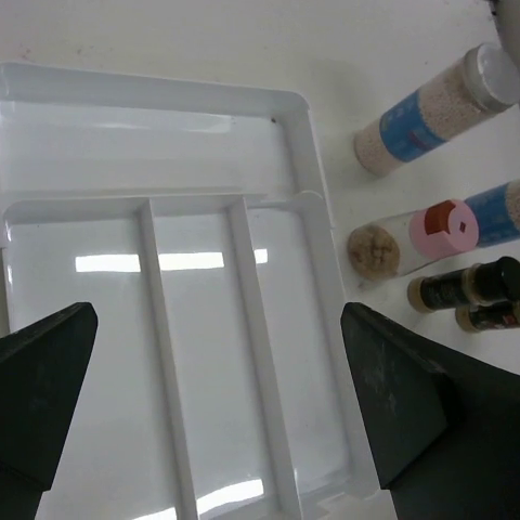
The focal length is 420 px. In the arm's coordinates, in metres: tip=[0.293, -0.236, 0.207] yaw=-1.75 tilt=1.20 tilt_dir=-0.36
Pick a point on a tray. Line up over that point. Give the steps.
Tray: pixel (153, 120)
Going straight down, the gripper lands at: (116, 351)
Gap right in the picture: about 0.016 m
Gap up in the picture: about 0.200 m
Picture right, in the arm's axes = (cos(yaw), sin(yaw)) = (cos(-1.75), sin(-1.75)) = (-0.178, -0.984)
Picture up, in the arm's axes = (-sin(yaw), cos(yaw)) = (0.984, -0.178)
Move = gap right * picture right + gap up * picture up = 0.016 * (-0.178, -0.984) + 0.200 * (0.984, -0.178) = (0.194, -0.051) m
New position = tip + move = (0.293, -0.236) + (0.194, -0.051) = (0.487, -0.287) m
Length of the move = sqrt(0.194^2 + (-0.051)^2) = 0.201 m
Lined up before the move (within 0.02 m)? 0.201 >= 0.02, so no
